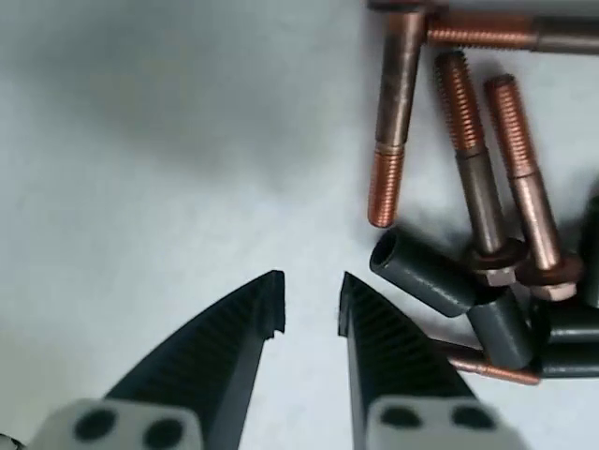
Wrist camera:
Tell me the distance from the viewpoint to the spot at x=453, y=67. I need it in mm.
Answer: Its depth is about 120 mm.
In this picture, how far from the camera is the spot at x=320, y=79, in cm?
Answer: Around 13.1 cm.
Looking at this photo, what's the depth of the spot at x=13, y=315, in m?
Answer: It's roughly 0.186 m from the lens.
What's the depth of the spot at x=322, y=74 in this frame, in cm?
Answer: It's 13.1 cm away.
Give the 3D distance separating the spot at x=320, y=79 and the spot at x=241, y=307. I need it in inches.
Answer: About 2.9 in apart.
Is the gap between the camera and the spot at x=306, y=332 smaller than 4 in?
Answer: No
